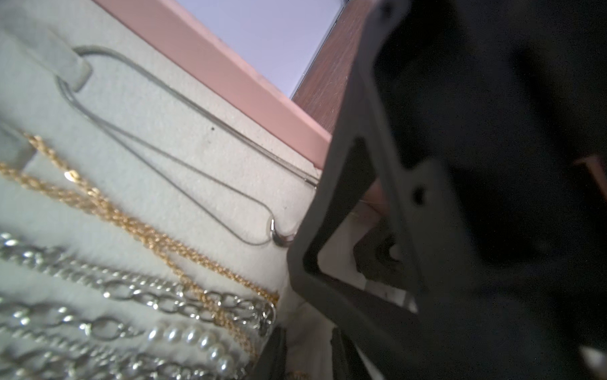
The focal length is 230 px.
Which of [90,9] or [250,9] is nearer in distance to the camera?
[90,9]

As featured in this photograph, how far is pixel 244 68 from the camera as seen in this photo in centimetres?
8.7

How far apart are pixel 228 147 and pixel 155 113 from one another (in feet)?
0.09

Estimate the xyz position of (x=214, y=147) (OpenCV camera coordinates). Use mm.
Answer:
(-35, -15, 90)

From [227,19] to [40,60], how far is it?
381 mm

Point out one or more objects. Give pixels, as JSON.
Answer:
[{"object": "twisted gold rope chain", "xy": [122, 216]}]

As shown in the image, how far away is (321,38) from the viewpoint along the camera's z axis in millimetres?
482

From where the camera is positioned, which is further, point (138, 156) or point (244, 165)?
point (244, 165)

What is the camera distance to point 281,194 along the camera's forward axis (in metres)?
0.12

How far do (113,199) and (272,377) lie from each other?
0.240 ft

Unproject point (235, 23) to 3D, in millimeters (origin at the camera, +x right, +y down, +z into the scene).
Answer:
(-112, -255, 385)

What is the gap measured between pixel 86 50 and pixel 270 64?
15.83 inches

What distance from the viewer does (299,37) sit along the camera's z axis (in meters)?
0.46

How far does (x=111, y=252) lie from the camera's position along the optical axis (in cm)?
7.2

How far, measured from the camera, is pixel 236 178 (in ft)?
0.31

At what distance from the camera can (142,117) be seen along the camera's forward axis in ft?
0.26

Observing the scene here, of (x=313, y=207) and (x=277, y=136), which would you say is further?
(x=277, y=136)

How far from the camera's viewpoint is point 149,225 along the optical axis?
78 millimetres
